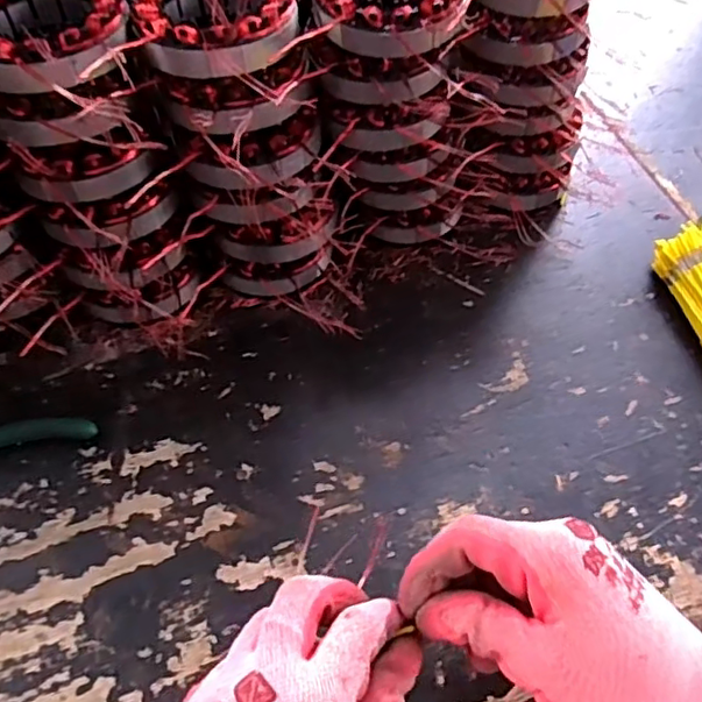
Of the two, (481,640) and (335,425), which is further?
(335,425)

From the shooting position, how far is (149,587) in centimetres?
37.1

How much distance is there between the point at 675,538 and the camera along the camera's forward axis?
37.7cm

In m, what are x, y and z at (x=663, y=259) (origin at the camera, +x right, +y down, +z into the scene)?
(0.222, -0.065, 0.461)

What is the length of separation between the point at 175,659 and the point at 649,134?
0.527 metres

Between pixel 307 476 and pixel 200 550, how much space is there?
0.070 m

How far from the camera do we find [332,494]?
0.397 meters

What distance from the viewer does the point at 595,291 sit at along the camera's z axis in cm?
47.3

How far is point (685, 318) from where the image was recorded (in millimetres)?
456

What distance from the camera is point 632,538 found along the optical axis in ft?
1.235

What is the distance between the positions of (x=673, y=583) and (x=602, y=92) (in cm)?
42.5

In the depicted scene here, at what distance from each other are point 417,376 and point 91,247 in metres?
0.214

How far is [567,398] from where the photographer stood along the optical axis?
16.92 inches

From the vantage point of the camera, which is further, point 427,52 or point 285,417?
point 285,417

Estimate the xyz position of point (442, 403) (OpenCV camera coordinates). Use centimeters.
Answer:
(5.9, 3.3, 43.0)

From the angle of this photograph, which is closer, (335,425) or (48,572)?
(48,572)

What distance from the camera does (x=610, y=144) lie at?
0.551m

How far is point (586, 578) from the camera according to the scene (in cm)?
26.4

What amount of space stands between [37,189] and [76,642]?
24.1 cm

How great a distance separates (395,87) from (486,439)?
217mm

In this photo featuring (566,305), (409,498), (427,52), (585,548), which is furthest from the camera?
(566,305)

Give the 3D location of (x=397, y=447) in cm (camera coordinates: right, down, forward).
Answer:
(2.9, 5.8, 41.3)

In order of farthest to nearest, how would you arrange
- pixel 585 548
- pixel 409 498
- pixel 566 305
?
1. pixel 566 305
2. pixel 409 498
3. pixel 585 548
